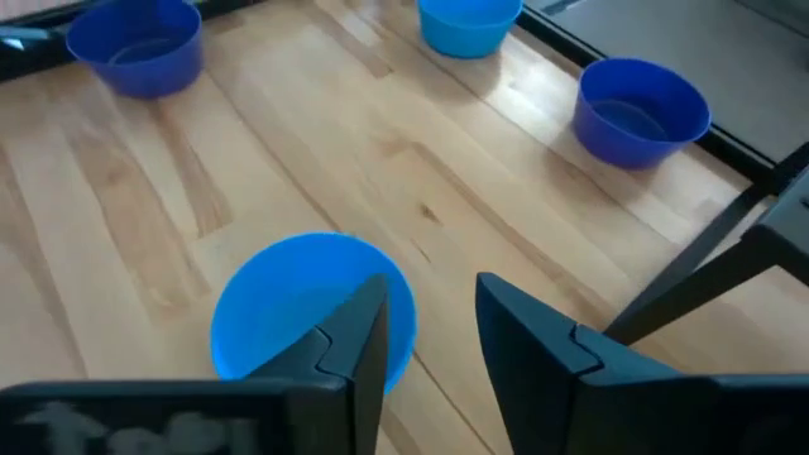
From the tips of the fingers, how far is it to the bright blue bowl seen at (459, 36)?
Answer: Distance is 40.0 centimetres.
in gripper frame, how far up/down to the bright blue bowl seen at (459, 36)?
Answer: Go 9.1 centimetres up.
